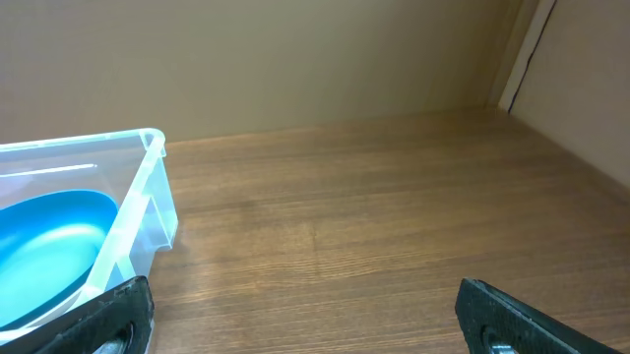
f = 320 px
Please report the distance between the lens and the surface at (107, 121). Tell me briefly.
The surface at (107, 121) lies at roughly 606 mm from the camera.

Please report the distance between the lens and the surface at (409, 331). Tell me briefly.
The surface at (409, 331) lies at roughly 318 mm from the camera.

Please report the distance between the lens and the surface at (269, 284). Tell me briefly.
The surface at (269, 284) lies at roughly 370 mm from the camera.

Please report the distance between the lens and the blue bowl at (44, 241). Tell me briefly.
The blue bowl at (44, 241) lies at roughly 400 mm from the camera.

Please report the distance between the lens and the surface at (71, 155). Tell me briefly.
The surface at (71, 155) lies at roughly 403 mm from the camera.

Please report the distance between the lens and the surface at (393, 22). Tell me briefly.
The surface at (393, 22) lies at roughly 587 mm from the camera.

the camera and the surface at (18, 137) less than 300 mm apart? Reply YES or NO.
NO

